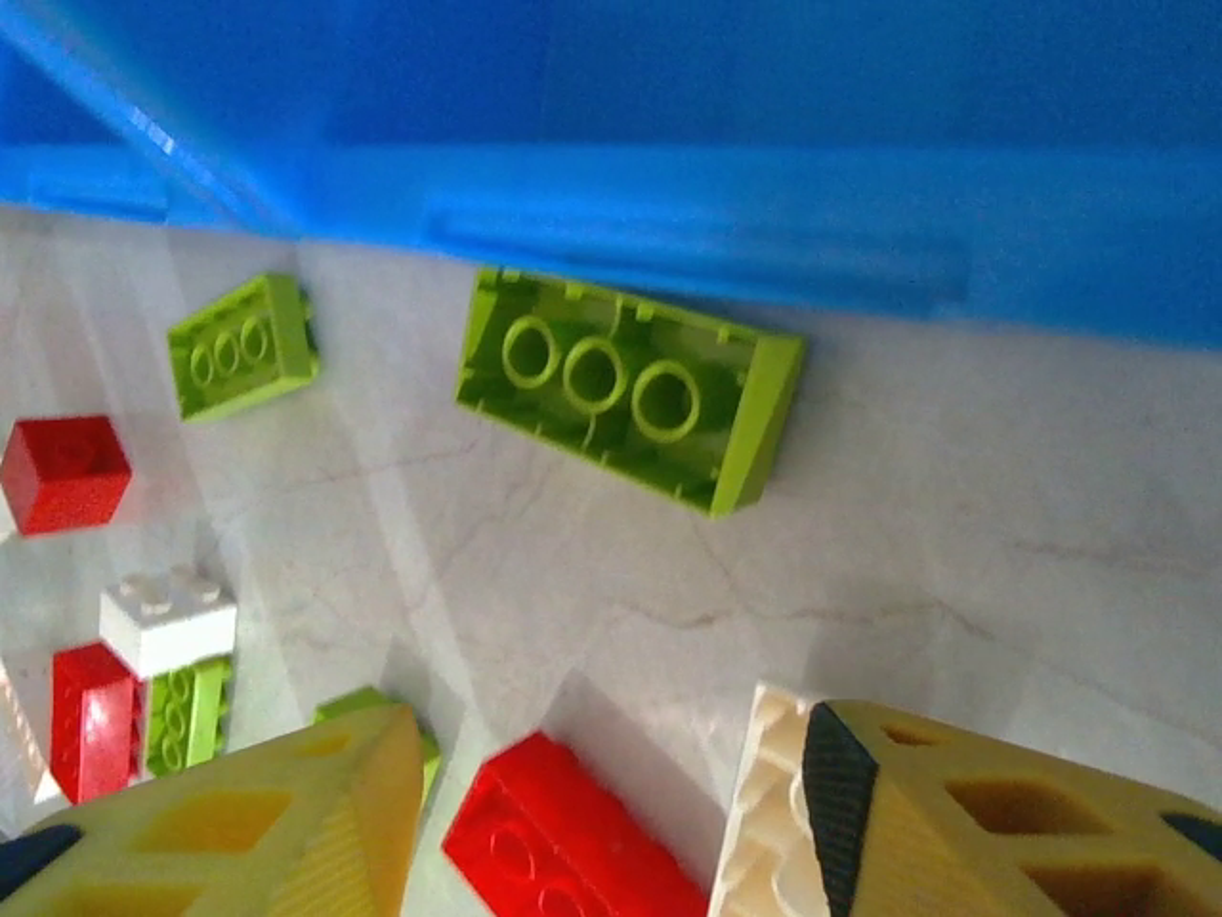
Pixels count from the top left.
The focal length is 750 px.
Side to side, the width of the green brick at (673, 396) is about 1.2 in.
